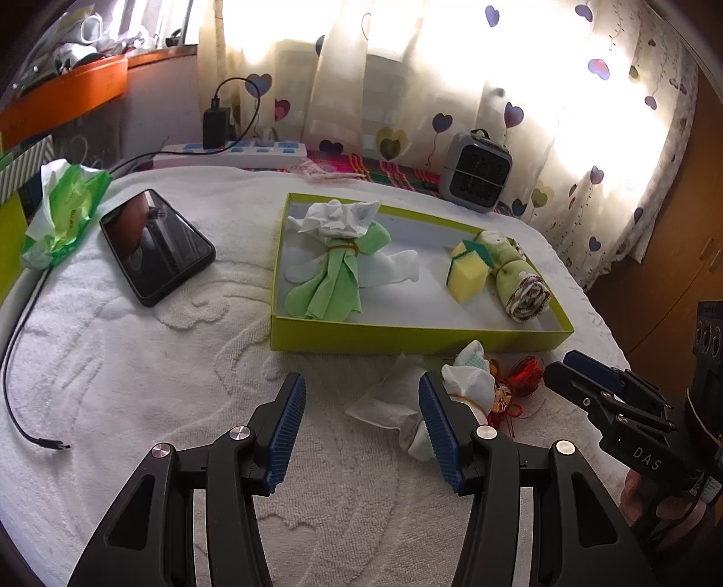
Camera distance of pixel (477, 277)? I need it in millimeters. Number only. 224
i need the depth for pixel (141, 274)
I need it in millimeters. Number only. 169
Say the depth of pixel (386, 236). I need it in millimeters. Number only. 206
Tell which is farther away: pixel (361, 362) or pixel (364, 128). pixel (364, 128)
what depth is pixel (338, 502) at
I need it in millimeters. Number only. 121
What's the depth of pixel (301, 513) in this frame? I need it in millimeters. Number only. 112
